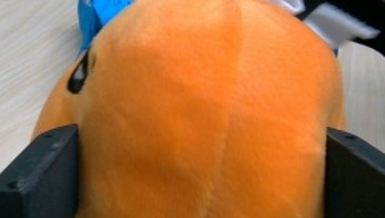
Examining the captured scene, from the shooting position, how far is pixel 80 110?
81 millimetres

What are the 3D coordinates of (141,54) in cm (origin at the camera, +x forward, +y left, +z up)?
(7.2, 1.1, 1.2)

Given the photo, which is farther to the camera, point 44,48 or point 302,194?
point 44,48

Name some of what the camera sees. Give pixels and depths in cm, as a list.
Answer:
- plush toy (200, 141): 6.6 cm

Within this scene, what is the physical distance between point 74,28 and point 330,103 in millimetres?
289

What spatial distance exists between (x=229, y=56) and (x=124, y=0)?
0.175 m

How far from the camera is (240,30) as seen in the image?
0.075 meters

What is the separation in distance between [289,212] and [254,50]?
0.114 ft

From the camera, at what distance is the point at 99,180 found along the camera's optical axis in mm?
72

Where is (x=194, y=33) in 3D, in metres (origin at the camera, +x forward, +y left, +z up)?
(0.073, 0.000, 0.016)

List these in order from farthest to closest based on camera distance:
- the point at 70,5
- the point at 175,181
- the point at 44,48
the point at 70,5
the point at 44,48
the point at 175,181

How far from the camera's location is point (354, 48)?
0.426 meters

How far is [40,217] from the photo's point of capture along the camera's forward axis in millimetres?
62

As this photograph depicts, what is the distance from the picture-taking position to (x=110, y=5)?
0.222 metres

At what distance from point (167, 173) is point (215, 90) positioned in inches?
0.76

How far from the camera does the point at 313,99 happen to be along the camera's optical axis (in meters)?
0.079

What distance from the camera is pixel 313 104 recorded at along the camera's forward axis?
7.9 cm

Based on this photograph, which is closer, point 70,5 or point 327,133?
point 327,133
